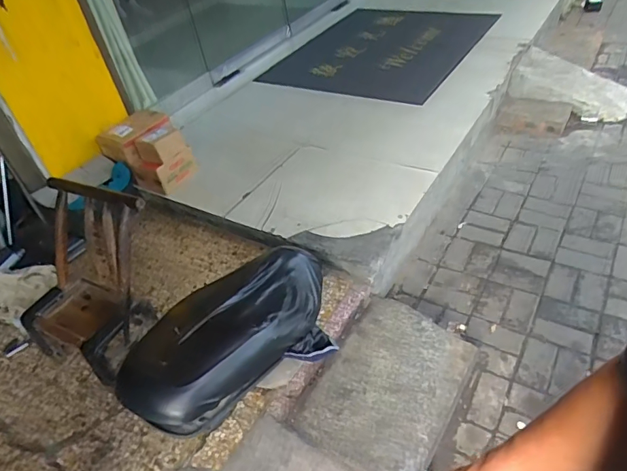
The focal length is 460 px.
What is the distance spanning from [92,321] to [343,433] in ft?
2.922

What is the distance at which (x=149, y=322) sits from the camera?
158.1 cm

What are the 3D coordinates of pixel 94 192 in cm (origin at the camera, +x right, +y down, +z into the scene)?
(-68.6, -13.5, 142.6)

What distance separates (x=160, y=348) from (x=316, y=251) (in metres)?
0.891

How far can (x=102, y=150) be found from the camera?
7.395 ft

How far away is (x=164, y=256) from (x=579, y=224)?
200.8 cm

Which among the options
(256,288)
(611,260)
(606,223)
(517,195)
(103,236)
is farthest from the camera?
(517,195)

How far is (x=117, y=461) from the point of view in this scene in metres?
1.346

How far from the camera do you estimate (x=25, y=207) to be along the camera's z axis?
7.534 feet

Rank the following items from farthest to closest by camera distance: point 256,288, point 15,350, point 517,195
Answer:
point 517,195
point 15,350
point 256,288

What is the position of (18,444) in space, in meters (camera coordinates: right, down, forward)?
(-0.930, 0.660, 1.438)

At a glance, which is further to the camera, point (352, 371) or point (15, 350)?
point (15, 350)

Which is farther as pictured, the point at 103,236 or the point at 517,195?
the point at 517,195

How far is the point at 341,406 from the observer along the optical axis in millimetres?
1431

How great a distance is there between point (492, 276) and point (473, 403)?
2.134 feet

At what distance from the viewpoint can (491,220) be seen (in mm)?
2355

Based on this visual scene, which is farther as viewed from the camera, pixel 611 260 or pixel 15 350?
pixel 611 260

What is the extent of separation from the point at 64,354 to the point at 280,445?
889 millimetres

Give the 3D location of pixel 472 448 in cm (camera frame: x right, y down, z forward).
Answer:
(49.4, 66.0, 141.1)

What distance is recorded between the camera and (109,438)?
1401 millimetres

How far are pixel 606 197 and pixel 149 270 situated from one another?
238.1 cm

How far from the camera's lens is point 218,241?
80.81 inches

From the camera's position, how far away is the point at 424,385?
1474 mm
